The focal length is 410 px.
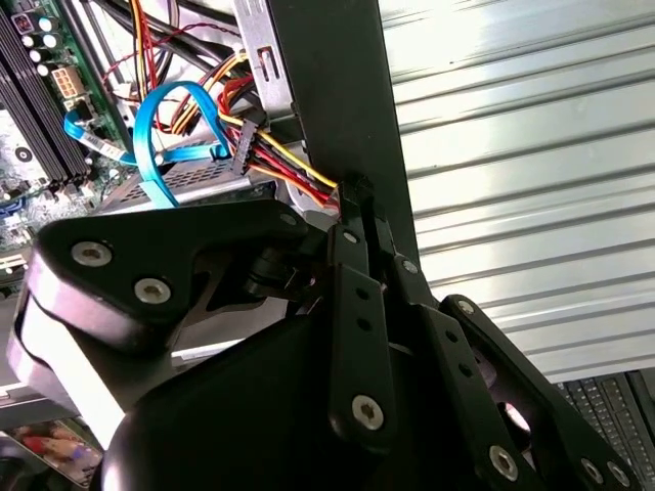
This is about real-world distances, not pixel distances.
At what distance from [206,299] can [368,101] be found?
0.095 metres

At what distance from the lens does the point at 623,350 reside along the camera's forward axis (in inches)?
17.98

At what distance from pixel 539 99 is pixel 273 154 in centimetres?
26.4

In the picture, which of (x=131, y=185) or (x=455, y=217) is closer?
(x=131, y=185)

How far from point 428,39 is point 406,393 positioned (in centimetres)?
28.9

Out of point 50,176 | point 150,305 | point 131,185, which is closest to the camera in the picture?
point 150,305

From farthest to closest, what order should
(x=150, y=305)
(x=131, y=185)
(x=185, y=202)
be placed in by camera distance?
(x=131, y=185), (x=185, y=202), (x=150, y=305)

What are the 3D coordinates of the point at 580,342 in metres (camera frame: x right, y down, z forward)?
(0.285, 0.111, 0.449)

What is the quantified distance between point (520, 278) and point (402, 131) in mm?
199

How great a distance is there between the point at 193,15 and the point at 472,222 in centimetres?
28.4

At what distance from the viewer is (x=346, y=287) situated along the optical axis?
92 mm

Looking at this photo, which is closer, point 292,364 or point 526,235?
point 292,364

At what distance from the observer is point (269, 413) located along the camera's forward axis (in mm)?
65

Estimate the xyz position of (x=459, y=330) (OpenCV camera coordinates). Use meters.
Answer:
(0.033, 0.022, 0.100)

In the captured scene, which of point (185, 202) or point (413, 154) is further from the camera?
point (413, 154)

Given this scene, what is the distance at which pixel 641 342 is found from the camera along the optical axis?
0.451m

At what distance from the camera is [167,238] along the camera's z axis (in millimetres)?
83

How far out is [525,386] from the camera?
0.099m

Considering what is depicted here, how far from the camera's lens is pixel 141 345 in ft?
0.224

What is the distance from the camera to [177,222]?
8.9 cm

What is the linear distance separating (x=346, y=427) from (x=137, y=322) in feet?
0.122

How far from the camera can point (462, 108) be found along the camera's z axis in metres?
0.324

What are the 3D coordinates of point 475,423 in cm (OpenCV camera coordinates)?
(2.7, 3.2, 7.2)
